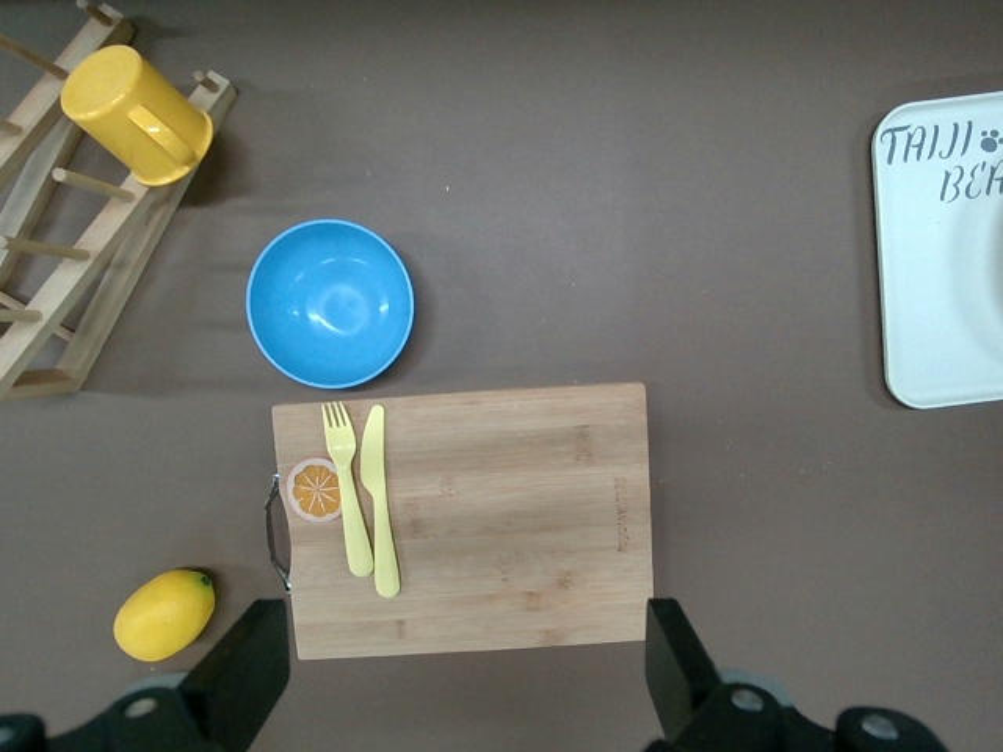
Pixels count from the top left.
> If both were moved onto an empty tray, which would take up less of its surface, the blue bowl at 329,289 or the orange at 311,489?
The orange
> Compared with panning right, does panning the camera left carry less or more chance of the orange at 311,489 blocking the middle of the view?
More
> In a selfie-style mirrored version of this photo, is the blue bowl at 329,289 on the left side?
No
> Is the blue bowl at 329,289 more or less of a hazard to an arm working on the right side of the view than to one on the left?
Less
